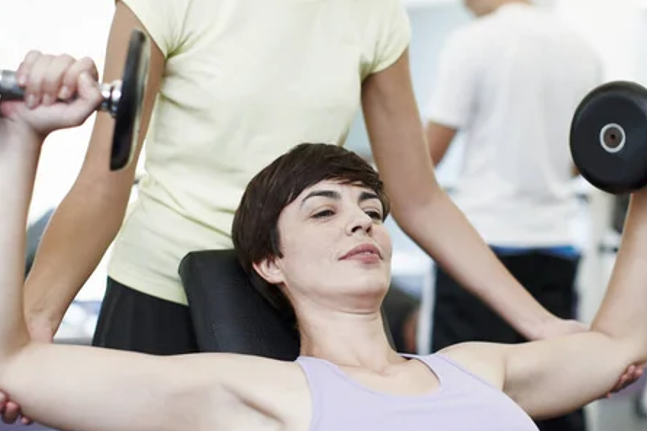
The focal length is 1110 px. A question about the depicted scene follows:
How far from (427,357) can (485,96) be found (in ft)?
3.96

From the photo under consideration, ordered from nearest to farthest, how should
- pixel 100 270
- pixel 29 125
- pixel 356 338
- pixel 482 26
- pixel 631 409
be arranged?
pixel 29 125, pixel 356 338, pixel 482 26, pixel 631 409, pixel 100 270

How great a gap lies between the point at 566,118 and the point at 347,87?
1171mm

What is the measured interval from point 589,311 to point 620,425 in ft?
3.71

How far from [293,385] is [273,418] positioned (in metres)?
0.05

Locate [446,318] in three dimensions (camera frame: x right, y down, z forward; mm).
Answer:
(275, 231, 2476)

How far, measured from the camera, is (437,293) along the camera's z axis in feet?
8.16

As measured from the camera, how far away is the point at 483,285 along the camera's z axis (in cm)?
157

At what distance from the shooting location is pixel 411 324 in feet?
14.4

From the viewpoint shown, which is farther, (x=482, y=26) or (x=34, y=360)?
(x=482, y=26)

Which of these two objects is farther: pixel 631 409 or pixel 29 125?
pixel 631 409

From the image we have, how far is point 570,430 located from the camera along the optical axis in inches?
101

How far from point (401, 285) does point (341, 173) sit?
388 centimetres

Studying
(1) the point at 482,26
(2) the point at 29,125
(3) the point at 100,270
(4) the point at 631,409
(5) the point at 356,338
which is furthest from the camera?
(3) the point at 100,270

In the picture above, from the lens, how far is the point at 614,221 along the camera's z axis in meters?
3.27

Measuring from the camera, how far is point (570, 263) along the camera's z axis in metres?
2.50

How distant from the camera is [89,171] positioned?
1299 mm

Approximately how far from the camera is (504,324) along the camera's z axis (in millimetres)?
2411

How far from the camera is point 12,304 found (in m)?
1.09

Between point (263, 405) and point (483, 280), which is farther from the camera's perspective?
point (483, 280)

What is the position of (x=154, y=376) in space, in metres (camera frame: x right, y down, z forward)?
(-0.18, 0.17, 1.19)

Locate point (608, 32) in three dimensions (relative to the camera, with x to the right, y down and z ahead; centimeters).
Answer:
(166, -106, 643)

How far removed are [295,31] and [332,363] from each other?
427mm
